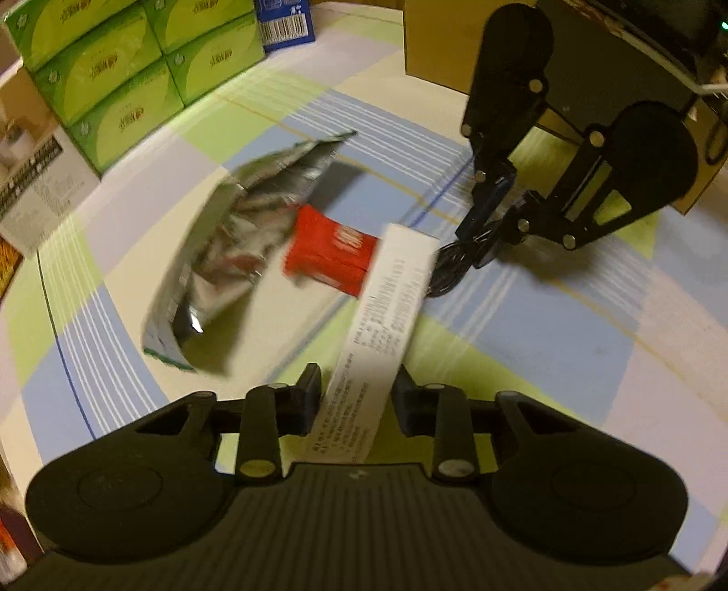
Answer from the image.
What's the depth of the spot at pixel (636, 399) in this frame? That's 6.0in.
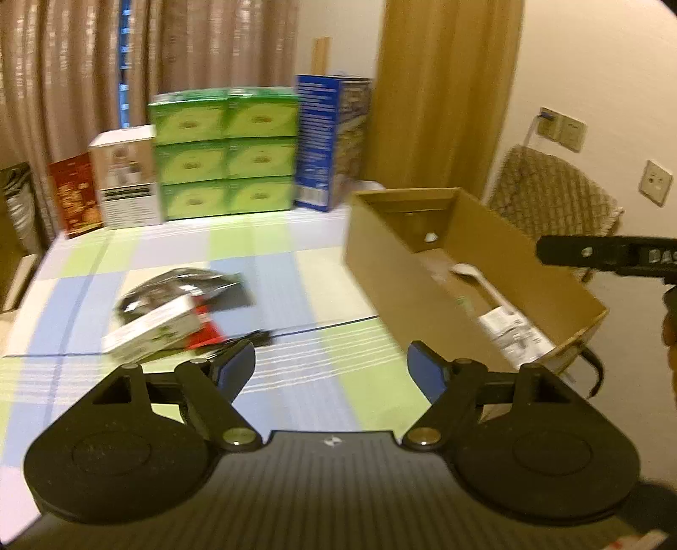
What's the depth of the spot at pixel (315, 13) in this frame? That's 36.5in.
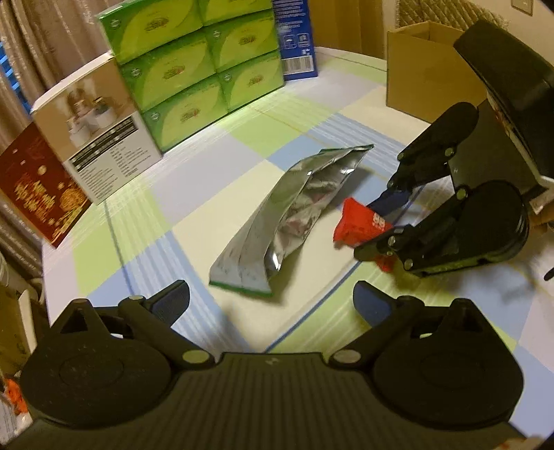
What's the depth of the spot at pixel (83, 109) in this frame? That's 9.6in.
